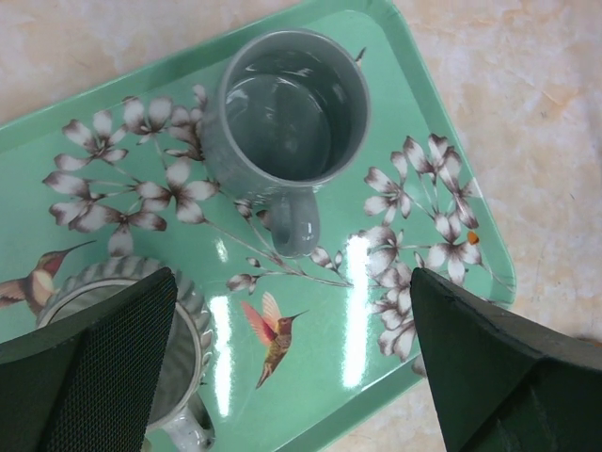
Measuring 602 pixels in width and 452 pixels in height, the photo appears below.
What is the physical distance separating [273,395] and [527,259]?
0.859 ft

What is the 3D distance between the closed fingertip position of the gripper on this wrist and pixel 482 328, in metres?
0.072

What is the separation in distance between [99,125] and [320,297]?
0.205 meters

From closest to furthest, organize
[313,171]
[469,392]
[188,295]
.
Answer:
[469,392]
[188,295]
[313,171]

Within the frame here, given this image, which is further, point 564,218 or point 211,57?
point 564,218

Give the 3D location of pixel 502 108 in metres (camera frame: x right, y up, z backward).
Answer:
(0.184, 0.107, -0.374)

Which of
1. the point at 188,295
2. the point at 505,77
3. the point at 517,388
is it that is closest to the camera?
the point at 517,388

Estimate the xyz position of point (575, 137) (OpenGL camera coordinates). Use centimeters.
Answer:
(26.6, 8.6, -39.6)

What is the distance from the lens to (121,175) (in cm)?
28.2

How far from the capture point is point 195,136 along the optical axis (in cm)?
29.6

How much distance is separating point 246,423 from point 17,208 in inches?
8.80

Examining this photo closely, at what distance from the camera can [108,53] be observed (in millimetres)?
284

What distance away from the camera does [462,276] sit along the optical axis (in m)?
0.357

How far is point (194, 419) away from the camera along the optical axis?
0.233 meters

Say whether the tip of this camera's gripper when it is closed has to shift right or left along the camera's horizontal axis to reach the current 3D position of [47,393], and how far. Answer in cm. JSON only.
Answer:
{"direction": "left", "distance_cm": 4.2}

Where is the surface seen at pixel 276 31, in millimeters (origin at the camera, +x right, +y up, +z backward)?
(-14, 109, -227)

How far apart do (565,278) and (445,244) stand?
0.141 metres

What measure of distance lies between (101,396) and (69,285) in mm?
149

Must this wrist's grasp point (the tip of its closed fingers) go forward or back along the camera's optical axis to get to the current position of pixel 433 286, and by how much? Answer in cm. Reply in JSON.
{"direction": "back", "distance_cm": 2.4}

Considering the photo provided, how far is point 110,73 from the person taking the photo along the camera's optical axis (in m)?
0.285

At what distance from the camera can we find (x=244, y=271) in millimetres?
305

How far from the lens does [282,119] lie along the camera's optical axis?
31.2 centimetres

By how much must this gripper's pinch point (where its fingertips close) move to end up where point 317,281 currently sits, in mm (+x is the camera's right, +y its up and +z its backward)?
(16, -24, -172)

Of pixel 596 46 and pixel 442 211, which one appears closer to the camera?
pixel 442 211

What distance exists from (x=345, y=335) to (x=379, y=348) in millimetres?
33

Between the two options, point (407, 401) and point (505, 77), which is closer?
point (407, 401)

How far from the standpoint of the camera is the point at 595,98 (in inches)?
15.86
